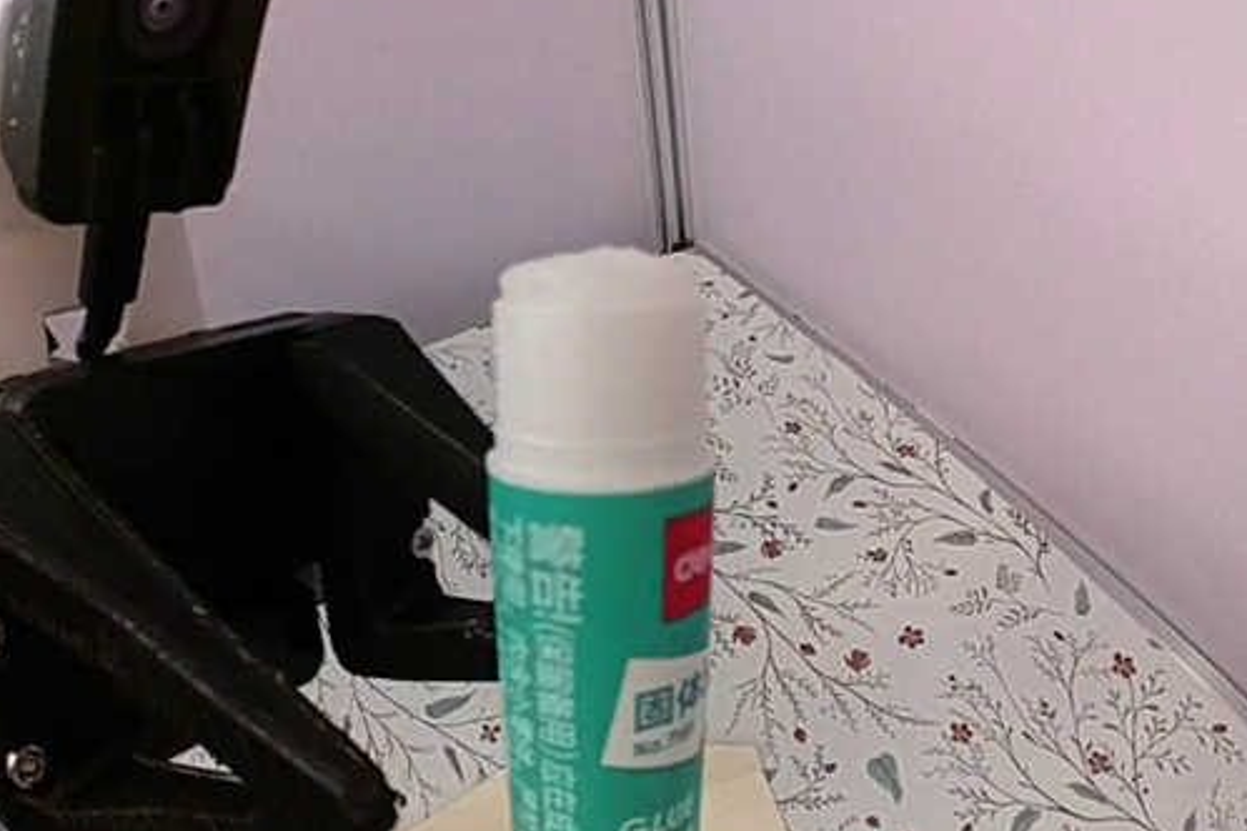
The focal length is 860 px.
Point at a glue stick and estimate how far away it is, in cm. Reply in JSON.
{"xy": [602, 484], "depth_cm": 6.4}
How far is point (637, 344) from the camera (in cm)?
6.3
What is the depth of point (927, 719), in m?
0.47
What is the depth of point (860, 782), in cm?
44.5
